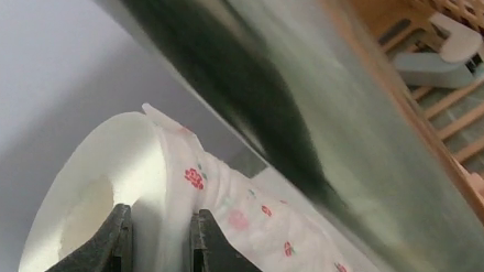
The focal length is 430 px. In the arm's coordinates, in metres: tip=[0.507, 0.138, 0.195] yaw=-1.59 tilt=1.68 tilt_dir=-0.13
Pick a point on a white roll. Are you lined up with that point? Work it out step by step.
White roll: at (139, 161)
Going straight down, the gripper lands at: (176, 215)
Offset right in the image: about -0.001 m
Offset up in the image: about 0.014 m
Image right, in the arm's axes = (cos(yaw), sin(yaw)) = (cos(-1.59), sin(-1.59)) = (-0.019, -1.000)
Image up, in the arm's axes = (-sin(yaw), cos(yaw)) = (1.000, -0.019)
Move = offset right * image right + offset up * image up = -0.001 * (-0.019, -1.000) + 0.014 * (1.000, -0.019) = (0.014, 0.001) m
Goal = tip + move = (0.507, 0.138) + (0.014, 0.001) = (0.521, 0.139) m
Length of the move = sqrt(0.014^2 + 0.001^2) = 0.014 m
Lined up (within 0.02 m)? 0.014 < 0.02, so yes
